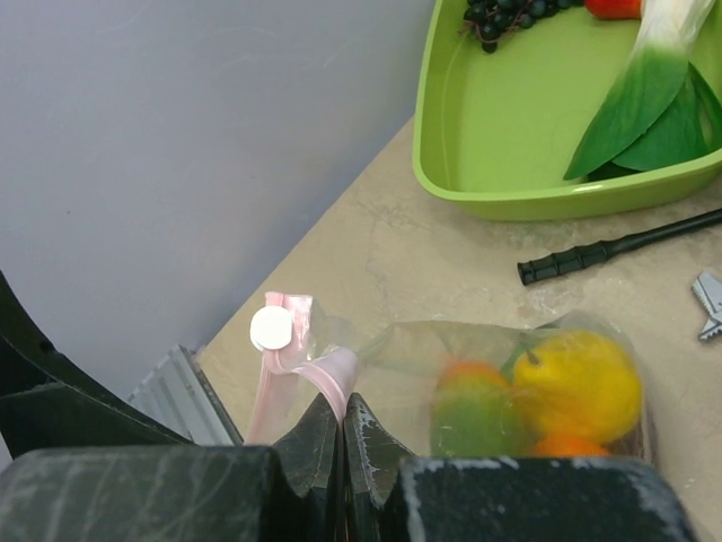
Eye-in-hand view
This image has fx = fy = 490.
### Range to pixel (185, 381)?
[a] 137.9 cm
[b] 60.3 cm
[c] 208.7 cm
[d] 91.2 cm
b

### is pixel (226, 311) more distant from the lens than pixel (28, 440)
[a] No
[b] Yes
b

### Range to pixel (390, 127)?
[a] 30.7 cm
[b] 137.6 cm
[c] 65.0 cm
[d] 291.2 cm
c

### whats closer to the camera pixel (369, 281) or pixel (174, 66)
[a] pixel (369, 281)
[b] pixel (174, 66)
b

